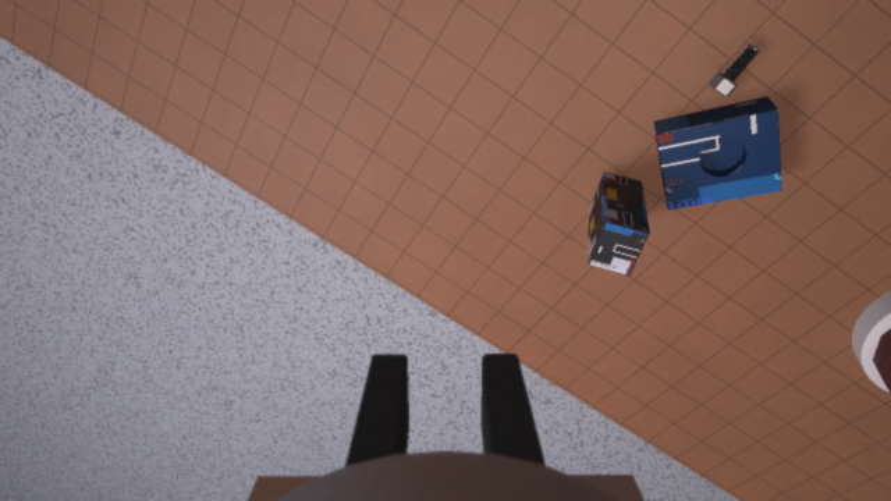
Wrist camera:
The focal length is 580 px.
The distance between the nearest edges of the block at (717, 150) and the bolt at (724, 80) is 0.7 cm.
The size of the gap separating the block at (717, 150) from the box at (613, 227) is 1.2 cm.
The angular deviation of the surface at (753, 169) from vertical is 90 degrees.
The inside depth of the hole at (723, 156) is 0.9 cm.
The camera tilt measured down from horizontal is 56 degrees.
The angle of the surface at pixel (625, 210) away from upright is 0 degrees.
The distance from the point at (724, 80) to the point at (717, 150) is 4.1 cm.
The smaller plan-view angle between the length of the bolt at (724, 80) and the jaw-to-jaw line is 61 degrees.
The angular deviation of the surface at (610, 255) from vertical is 90 degrees.
